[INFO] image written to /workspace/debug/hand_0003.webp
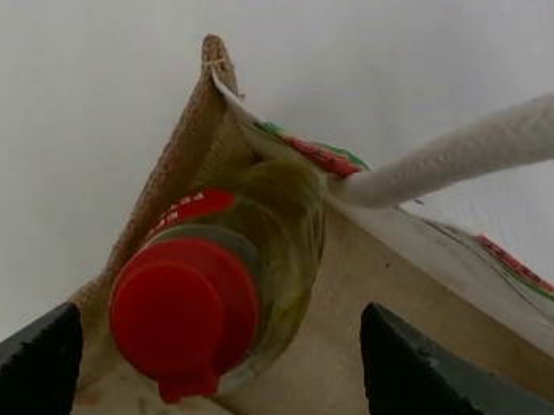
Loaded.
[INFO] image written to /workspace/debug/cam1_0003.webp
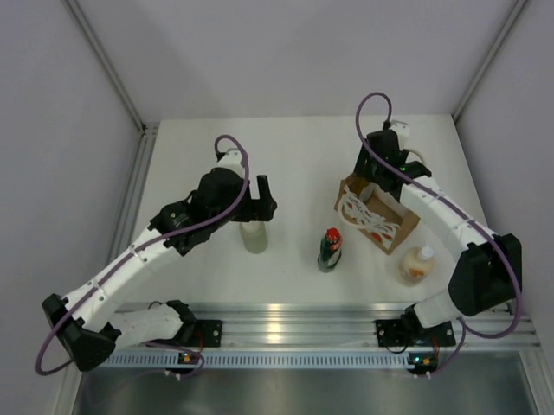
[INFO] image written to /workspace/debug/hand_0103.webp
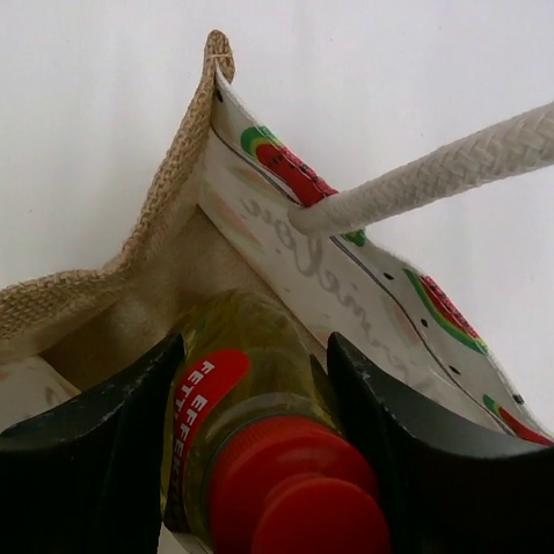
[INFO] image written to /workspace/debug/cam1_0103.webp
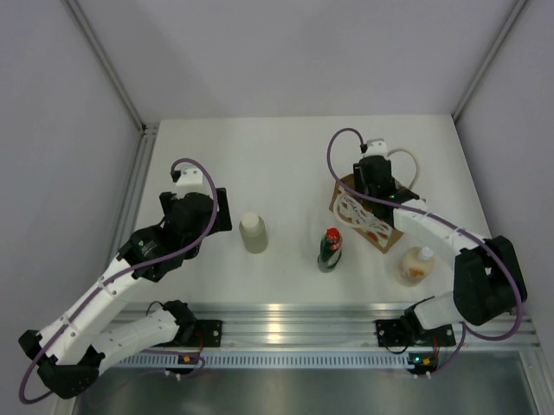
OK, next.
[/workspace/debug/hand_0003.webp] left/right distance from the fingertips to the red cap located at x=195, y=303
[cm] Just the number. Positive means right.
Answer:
-0.3
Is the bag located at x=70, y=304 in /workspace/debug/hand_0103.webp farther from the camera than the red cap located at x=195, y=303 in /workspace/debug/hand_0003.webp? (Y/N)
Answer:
Y
